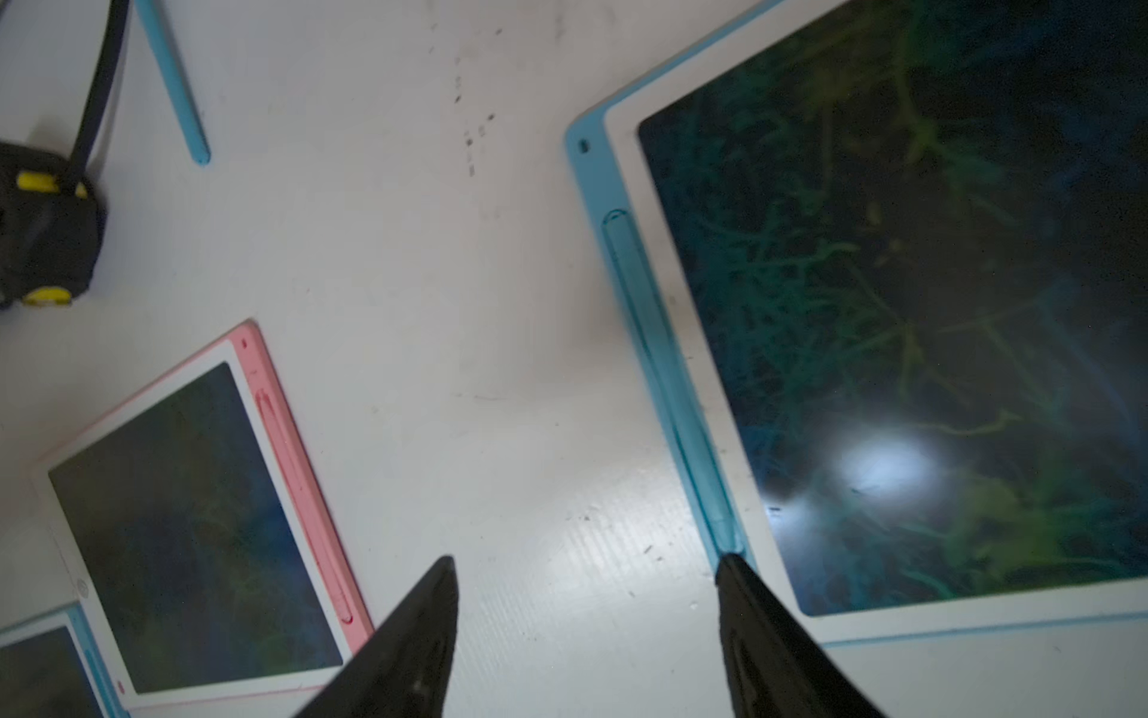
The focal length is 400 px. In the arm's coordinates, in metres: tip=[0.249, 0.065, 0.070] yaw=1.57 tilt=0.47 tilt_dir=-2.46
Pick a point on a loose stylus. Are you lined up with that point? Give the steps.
Loose stylus: at (170, 82)
Where the gripper would land: (631, 473)
Offset right in the picture ≈ -0.246 m
Offset up in the picture ≈ 0.169 m
Picture right, in the arm's axes = (cos(yaw), sin(yaw)) = (cos(1.57), sin(1.57)) = (0.001, 1.000)
Picture up, in the arm's axes = (-sin(yaw), cos(yaw)) = (-1.000, 0.001)
Move = offset right · picture right + offset up · picture up = -0.246 · (0.001, 1.000) + 0.169 · (-1.000, 0.001) = (-0.169, -0.246) m
Target = tip + move = (0.249, 0.065) + (-0.169, -0.246) = (0.080, -0.181) m
Length of the move = √((-0.169)² + (-0.246)²) = 0.298 m
Lined up (within 0.02 m)? 0.298 ≥ 0.02, so no
